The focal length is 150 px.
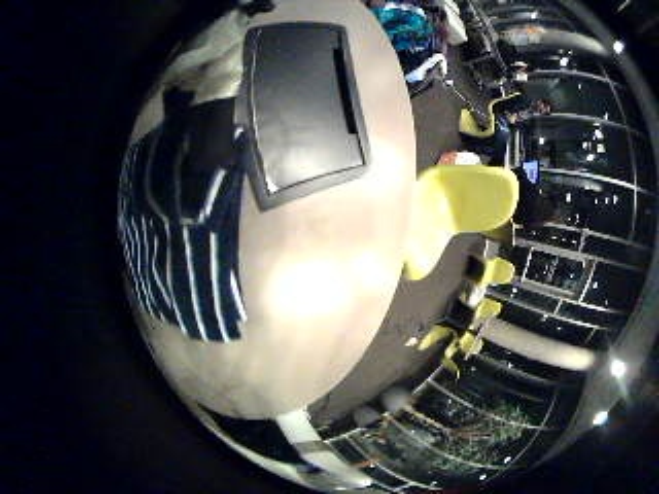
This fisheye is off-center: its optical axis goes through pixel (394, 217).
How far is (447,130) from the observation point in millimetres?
1527

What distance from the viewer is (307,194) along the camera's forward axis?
0.459 ft

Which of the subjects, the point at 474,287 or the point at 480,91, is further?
the point at 474,287

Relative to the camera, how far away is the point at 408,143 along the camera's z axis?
0.223 meters

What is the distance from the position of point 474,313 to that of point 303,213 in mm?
3297

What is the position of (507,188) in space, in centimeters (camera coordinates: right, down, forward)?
(51.8, -13.6, 61.2)

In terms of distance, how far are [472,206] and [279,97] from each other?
904mm

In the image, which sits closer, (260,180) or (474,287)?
(260,180)

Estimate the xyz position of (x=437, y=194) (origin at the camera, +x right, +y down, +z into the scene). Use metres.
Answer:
(0.234, -0.129, 0.840)

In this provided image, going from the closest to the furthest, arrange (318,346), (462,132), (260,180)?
(260,180) → (318,346) → (462,132)

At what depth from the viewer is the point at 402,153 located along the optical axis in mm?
219

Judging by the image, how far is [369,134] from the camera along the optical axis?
17.8 centimetres

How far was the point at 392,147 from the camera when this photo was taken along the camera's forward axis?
0.669 ft

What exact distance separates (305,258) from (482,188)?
774 mm

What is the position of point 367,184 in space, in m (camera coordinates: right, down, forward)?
(-0.035, -0.042, 0.188)

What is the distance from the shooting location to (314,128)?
131mm

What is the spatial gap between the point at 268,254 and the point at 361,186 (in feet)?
0.414

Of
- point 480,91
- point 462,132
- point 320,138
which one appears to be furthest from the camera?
point 480,91

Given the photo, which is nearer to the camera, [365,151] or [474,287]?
[365,151]

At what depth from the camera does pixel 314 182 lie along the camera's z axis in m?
0.141

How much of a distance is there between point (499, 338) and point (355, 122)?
4.031 meters

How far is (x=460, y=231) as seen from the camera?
38.15 inches

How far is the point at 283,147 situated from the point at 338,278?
0.158 metres
